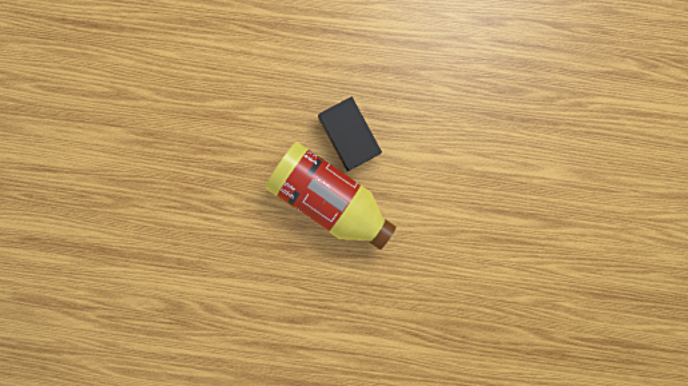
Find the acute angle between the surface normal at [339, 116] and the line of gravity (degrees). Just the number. 0
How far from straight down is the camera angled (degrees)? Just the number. 5
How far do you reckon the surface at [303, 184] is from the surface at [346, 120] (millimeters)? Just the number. 89
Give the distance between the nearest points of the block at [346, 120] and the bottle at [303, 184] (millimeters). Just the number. 7
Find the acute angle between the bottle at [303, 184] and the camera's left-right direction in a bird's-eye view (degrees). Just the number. 34
